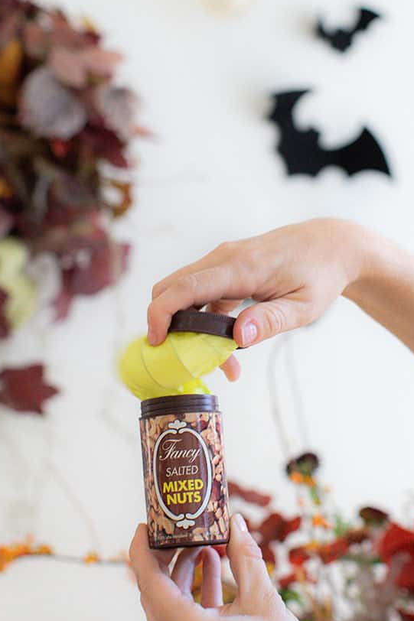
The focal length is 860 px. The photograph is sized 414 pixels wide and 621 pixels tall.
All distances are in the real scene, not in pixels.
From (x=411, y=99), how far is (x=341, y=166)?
19 centimetres

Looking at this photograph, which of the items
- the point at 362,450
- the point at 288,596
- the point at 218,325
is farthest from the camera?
the point at 362,450

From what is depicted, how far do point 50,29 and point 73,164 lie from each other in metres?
0.21

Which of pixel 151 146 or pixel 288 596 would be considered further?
pixel 151 146

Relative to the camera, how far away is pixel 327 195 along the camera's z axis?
1549 mm

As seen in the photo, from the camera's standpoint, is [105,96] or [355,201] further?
[355,201]

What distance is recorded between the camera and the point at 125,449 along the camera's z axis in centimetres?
142

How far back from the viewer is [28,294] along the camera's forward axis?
4.32 feet

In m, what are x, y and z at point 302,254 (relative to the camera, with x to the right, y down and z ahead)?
(0.09, -0.05, 0.80)

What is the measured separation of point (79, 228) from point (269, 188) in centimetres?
37

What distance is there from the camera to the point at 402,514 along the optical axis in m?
1.51

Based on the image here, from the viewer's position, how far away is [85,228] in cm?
133

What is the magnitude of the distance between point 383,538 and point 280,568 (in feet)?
1.96

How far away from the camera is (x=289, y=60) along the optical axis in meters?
1.54

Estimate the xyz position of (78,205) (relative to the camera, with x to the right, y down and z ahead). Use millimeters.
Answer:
(-198, -162, 1310)

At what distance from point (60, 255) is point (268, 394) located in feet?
1.43

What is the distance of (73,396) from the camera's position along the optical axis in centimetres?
141

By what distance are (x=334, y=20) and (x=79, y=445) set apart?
89cm

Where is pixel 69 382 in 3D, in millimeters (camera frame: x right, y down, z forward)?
(-226, 117, 1410)

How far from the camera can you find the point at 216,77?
1.50m

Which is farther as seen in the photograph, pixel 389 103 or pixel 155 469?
pixel 389 103

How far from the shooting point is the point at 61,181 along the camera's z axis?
1292mm

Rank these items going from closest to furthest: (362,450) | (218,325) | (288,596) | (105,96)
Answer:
(218,325)
(288,596)
(105,96)
(362,450)
